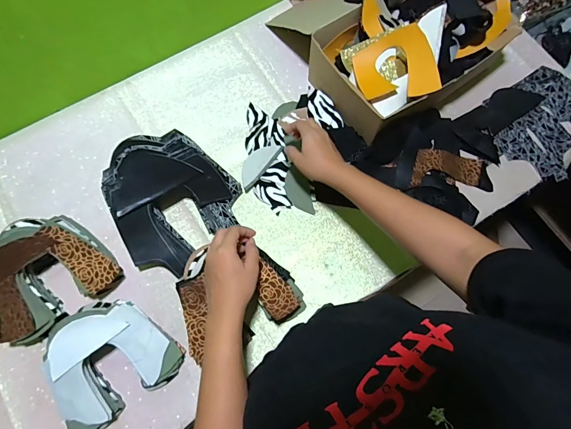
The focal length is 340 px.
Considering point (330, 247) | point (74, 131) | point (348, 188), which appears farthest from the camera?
point (74, 131)

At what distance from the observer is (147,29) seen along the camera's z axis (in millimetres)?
610

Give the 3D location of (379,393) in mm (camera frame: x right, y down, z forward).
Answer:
(58, 111, 206)

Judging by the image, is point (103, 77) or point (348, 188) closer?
point (348, 188)

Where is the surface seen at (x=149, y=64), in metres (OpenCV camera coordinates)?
(-0.265, -0.293, 0.671)

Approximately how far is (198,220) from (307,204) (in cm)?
19.4

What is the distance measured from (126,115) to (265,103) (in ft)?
0.865

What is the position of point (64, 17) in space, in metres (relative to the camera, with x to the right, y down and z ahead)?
(-0.335, -0.298, 0.528)

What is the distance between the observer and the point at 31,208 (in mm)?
616

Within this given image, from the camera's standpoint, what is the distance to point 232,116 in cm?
65.2

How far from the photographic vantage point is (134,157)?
526 millimetres

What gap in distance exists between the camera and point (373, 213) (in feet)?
1.452

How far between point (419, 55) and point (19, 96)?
2.250ft

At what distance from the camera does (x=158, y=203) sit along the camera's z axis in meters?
0.599

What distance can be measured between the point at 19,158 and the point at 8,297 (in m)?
0.264

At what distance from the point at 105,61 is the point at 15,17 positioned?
0.151m

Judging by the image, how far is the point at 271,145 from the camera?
2.041ft

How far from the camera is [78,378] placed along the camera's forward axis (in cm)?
47.9

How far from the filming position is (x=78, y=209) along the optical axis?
612 millimetres

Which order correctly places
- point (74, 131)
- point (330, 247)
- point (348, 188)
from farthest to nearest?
point (74, 131) > point (330, 247) > point (348, 188)

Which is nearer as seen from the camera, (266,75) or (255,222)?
(255,222)

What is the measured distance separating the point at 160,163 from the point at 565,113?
736 millimetres

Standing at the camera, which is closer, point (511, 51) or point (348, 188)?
point (348, 188)
